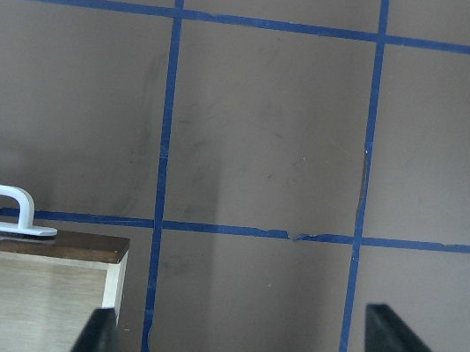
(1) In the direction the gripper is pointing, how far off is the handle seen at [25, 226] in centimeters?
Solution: About 15.6 cm
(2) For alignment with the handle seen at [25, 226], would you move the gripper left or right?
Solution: Left
